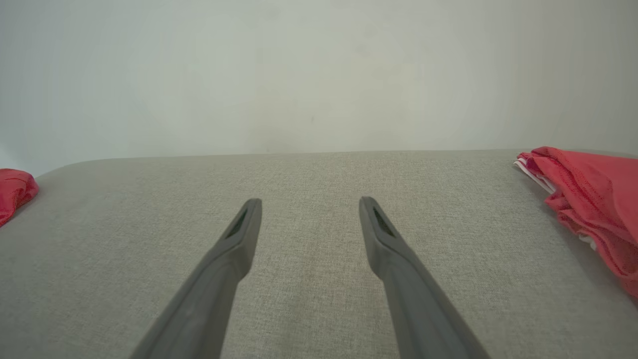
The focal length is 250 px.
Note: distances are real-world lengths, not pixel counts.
(1) Calculate the distance from the spot at x=278, y=52 to the spot at x=296, y=196.
Solution: 0.351m.
(2) Work out how far the spot at x=541, y=60 is from the camera's viewpoint.
Solution: 0.393m.
(3) Along the viewing direction, how far away is the spot at x=205, y=182?
Solution: 0.311m.
(4) what is distance of the spot at x=278, y=52 to the camera
Solution: 0.466m.
(5) Which is nearer to the camera, would you say: the spot at x=345, y=65 or the spot at x=296, y=196?
Solution: The spot at x=296, y=196.
(6) What depth would a depth sensor at the camera report for the spot at x=141, y=278?
Solution: 0.189m.
